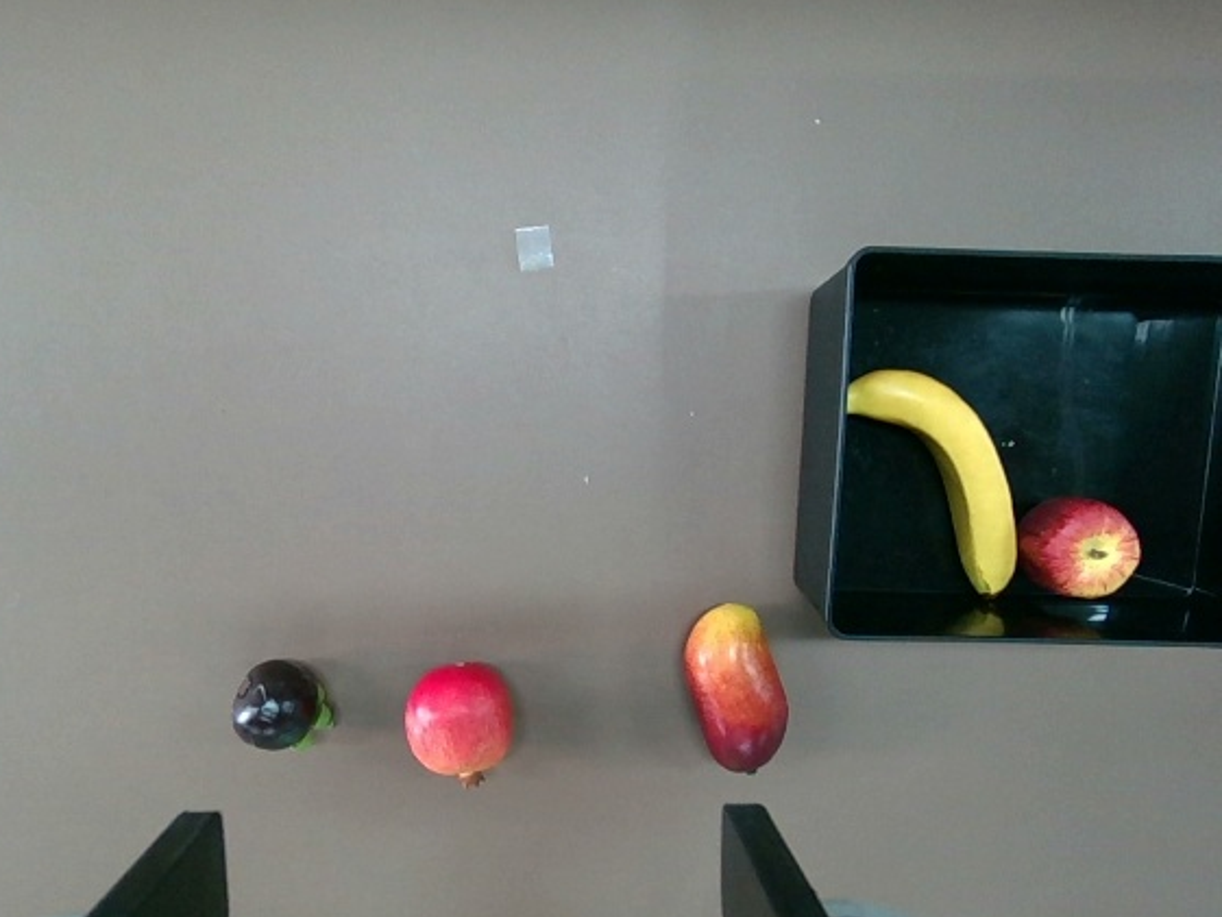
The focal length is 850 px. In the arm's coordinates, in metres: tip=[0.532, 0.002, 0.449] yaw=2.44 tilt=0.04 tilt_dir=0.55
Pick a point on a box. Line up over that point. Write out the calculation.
Box: pixel (820, 478)
Spot straight below the gripper: (526, 514)
Gap right in the image ≈ 0.194 m
Gap up in the image ≈ 0.028 m
Image right, in the arm's axes = (cos(yaw), sin(yaw)) = (cos(2.44), sin(2.44)) = (-0.764, 0.645)
Image up, in the arm's axes = (-sin(yaw), cos(yaw)) = (-0.645, -0.764)
Move = gap right × image right + gap up × image up = 0.194 × (-0.764, 0.645) + 0.028 × (-0.645, -0.764) = (-0.166, 0.104) m
New position = tip + move = (0.532, 0.002) + (-0.166, 0.104) = (0.366, 0.106) m
Length of the move = √((-0.166)² + 0.104²) = 0.196 m
Lined up to begin with (within 0.02 m)? 0.196 ≥ 0.02, so no
